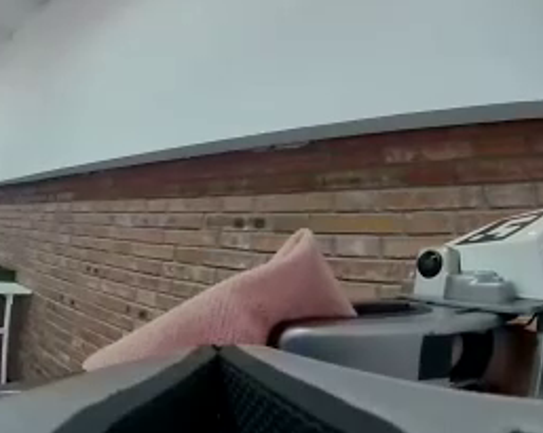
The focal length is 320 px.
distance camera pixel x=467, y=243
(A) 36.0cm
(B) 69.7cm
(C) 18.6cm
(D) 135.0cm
C
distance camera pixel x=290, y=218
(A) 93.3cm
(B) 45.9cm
A
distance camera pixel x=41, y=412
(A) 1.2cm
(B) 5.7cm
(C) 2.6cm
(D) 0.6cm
B
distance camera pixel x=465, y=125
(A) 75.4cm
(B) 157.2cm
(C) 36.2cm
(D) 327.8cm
A
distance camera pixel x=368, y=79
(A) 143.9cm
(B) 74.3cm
B
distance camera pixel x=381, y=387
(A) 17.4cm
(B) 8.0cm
B
